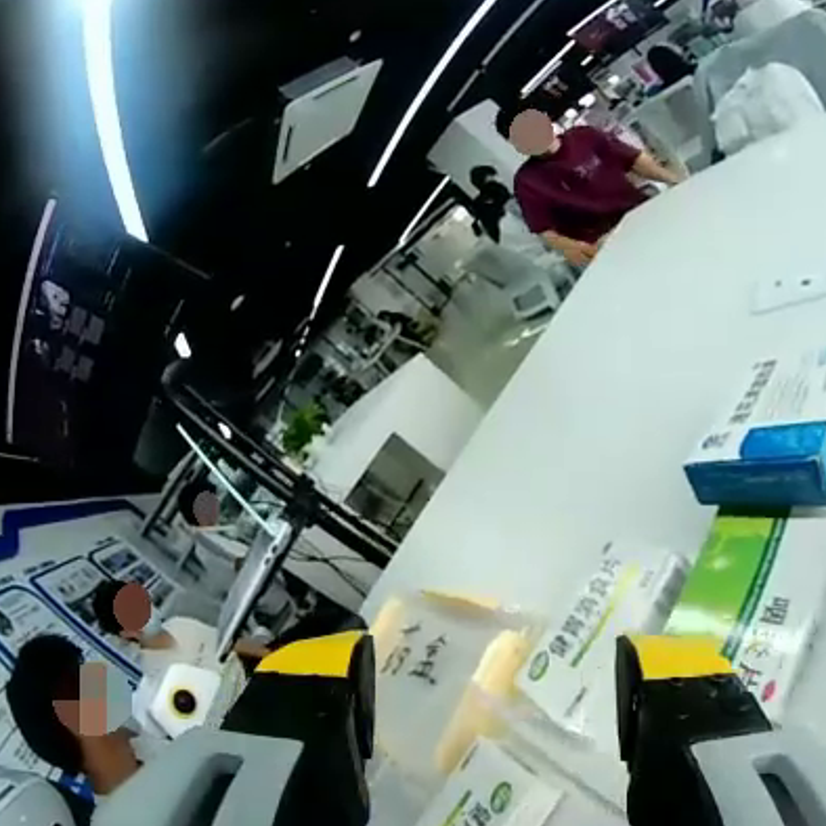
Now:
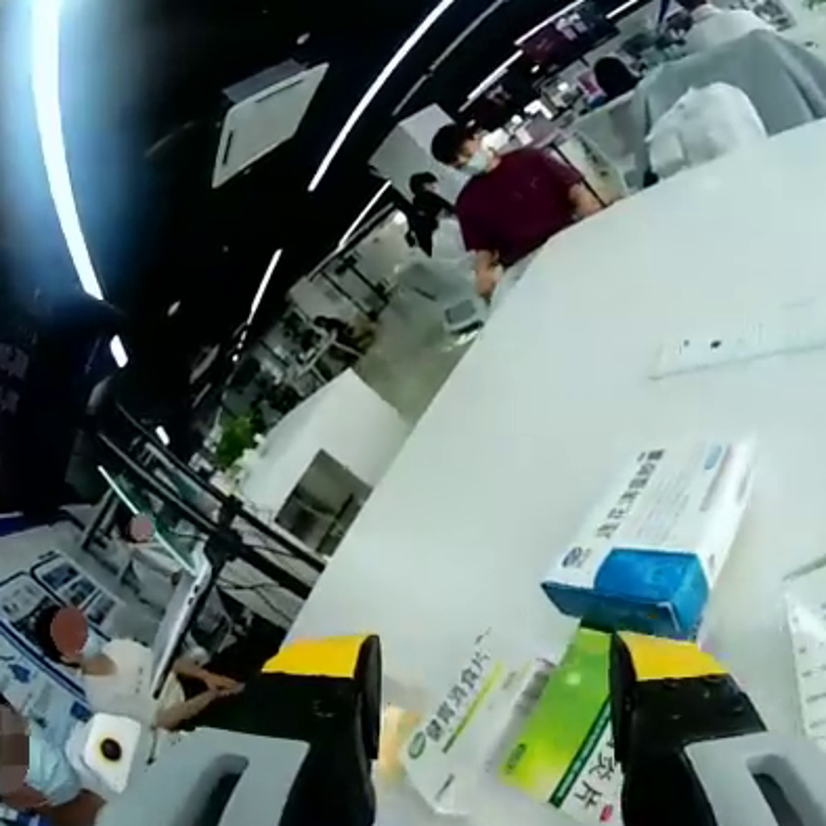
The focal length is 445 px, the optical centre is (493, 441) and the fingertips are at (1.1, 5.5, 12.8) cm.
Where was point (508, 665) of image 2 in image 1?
[644, 564]
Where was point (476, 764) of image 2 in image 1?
[611, 672]
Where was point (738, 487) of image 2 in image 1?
out of view
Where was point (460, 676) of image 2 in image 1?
[587, 586]
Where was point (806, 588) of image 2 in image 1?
out of view
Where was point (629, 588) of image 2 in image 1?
[776, 452]
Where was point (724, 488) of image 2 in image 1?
out of view
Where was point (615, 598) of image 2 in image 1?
[762, 465]
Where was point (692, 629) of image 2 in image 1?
out of view
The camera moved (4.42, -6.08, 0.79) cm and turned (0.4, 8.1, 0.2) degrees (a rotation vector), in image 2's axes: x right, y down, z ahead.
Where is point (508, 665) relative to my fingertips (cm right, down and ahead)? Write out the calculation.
Match in image 1: (644, 564)
Lens distortion: too large to triangulate
Depth by eye ≈ 24.4 cm
Right of the camera ≈ 0.9 cm
Down from the camera ≈ 13.5 cm
From the fingertips = (right, down, depth) − fingertips = (0.9, 13.5, 24.4) − (1.1, 5.5, 12.8) = (-0.2, 8.0, 11.6) cm
Between the fingers? no
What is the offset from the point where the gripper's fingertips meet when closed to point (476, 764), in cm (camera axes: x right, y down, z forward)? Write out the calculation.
Match in image 1: (611, 672)
Lens distortion: too large to triangulate
Depth by eye ≈ 20.8 cm
Right of the camera ≈ -1.0 cm
Down from the camera ≈ 18.7 cm
From the fingertips = (right, down, depth) − fingertips = (-1.0, 18.7, 20.8) − (1.1, 5.5, 12.8) = (-2.1, 13.2, 8.0) cm
Between the fingers? no
